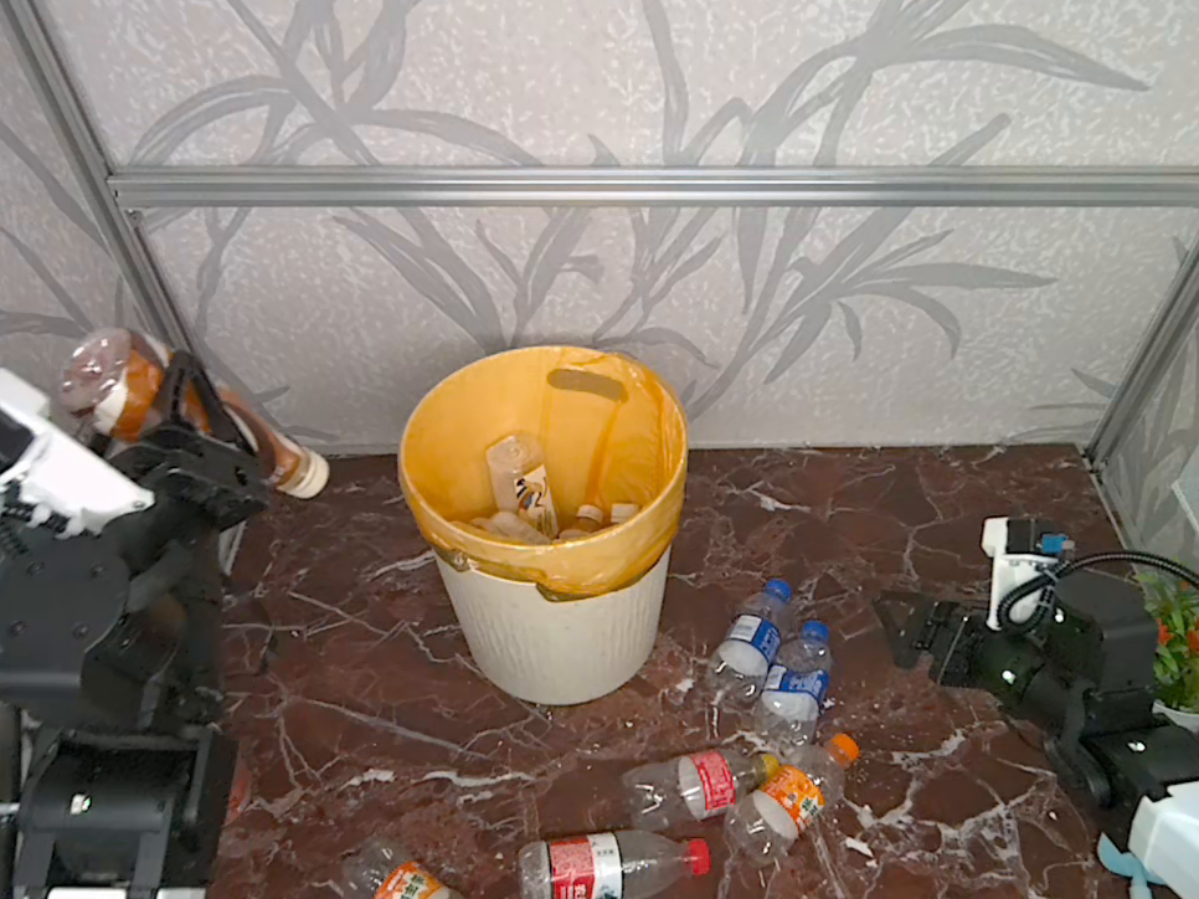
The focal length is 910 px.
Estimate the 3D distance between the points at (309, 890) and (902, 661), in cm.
58.9
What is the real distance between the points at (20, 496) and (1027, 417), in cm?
116.2
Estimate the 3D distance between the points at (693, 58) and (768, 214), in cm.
18.9
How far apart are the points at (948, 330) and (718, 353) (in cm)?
28.7
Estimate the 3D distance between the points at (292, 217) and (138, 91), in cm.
17.9
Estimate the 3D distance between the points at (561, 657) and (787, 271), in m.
0.524
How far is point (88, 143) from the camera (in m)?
0.905
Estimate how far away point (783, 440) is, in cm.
125.8
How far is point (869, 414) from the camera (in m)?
1.236
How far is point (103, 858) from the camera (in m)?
0.414
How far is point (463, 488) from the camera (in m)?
0.967
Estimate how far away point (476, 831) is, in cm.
90.5
